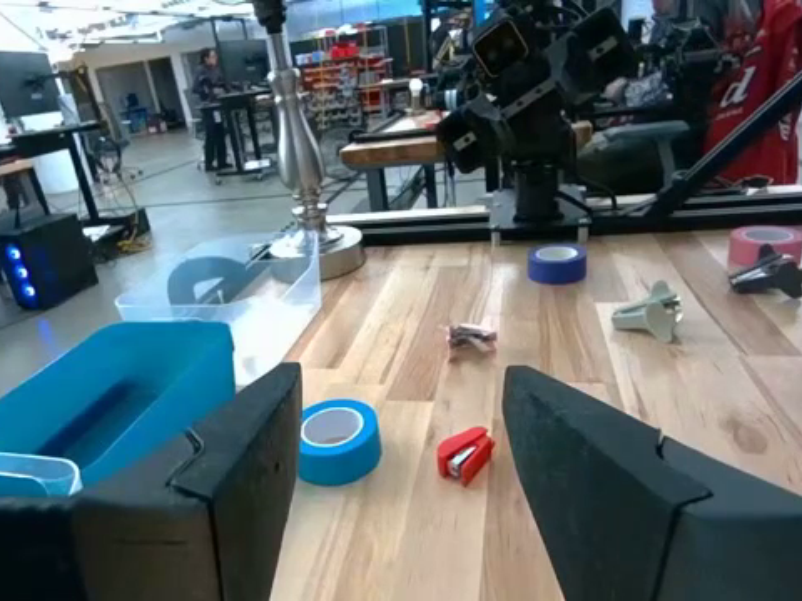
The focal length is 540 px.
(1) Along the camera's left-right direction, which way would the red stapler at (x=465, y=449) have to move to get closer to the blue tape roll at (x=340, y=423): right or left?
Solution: left
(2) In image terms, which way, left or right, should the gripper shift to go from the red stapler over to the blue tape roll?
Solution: left
